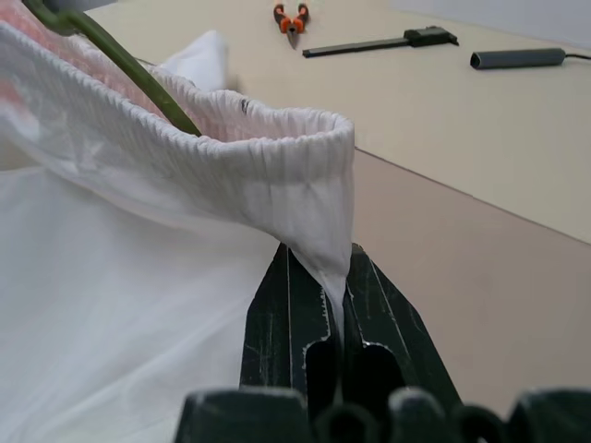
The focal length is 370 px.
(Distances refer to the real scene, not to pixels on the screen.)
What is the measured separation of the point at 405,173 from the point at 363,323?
0.264 metres

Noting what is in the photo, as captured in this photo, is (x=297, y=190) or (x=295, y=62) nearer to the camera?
(x=297, y=190)

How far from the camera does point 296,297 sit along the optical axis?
2.48 inches

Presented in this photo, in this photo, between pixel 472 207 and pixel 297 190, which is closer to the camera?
pixel 297 190

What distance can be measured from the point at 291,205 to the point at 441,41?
0.515 meters

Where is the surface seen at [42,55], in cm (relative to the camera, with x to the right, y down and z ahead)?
(-6.5, -4.3, 9.5)

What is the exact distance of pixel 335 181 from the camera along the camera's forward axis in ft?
0.211

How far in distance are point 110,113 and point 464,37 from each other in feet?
1.849

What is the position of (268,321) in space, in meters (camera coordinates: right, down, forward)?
(-0.004, 0.017, 0.061)

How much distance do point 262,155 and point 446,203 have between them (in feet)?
0.822

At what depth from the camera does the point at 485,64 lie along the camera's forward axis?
0.426 metres

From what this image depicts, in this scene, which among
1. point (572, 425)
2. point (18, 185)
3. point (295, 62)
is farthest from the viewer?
point (295, 62)

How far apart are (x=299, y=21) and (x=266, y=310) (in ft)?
1.736

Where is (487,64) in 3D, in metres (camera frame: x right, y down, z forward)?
(0.230, -0.182, 0.427)

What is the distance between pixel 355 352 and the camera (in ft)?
0.198

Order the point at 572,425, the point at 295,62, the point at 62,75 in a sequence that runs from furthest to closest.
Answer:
the point at 295,62 → the point at 62,75 → the point at 572,425

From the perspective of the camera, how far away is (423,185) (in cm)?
29.3

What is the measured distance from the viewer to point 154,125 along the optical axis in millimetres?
70

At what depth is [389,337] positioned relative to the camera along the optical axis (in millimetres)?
59

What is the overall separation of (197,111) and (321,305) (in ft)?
0.183

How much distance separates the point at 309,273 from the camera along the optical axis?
0.066m

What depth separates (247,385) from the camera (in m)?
0.055
